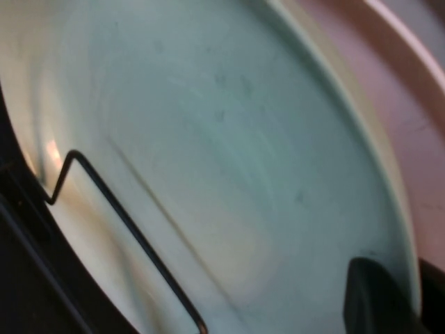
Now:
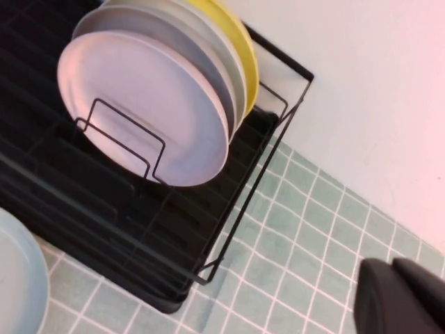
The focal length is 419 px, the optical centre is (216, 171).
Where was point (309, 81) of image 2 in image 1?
out of view
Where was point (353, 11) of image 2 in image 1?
out of view
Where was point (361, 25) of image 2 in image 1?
out of view
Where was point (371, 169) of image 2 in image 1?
out of view
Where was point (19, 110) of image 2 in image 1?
out of view
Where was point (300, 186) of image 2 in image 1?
out of view
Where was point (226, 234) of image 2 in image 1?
out of view
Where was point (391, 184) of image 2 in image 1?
out of view
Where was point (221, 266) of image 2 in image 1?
out of view
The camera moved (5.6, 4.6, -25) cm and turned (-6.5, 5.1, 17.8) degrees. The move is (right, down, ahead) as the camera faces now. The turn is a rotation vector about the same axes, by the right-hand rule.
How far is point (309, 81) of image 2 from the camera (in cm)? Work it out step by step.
In image 1: out of view, so can't triangulate
Depth: about 54.7 cm
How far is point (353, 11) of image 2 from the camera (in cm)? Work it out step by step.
In image 1: out of view, so can't triangulate
Depth: about 45.3 cm
